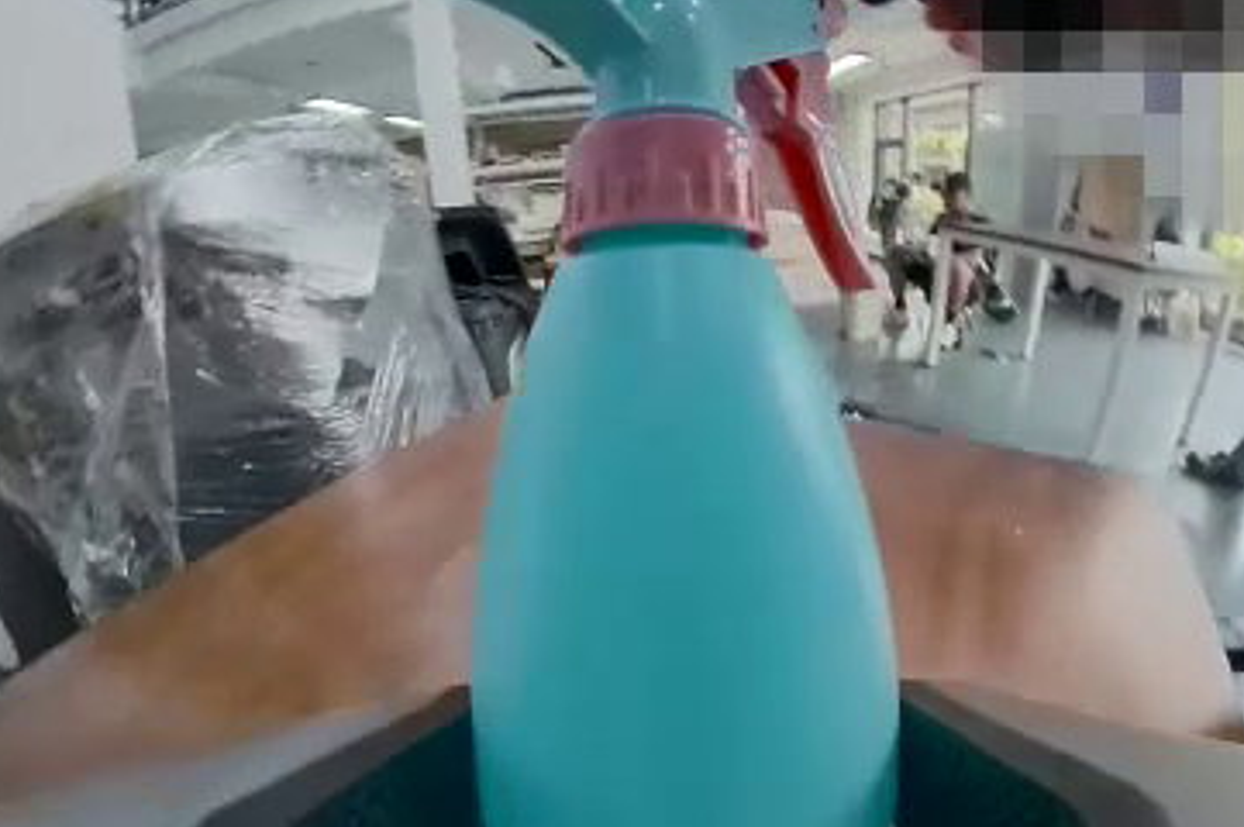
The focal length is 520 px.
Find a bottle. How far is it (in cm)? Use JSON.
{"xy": [680, 646], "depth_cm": 5.3}
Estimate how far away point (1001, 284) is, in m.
3.058
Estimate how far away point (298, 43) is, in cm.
247.7
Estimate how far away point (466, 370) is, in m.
0.840
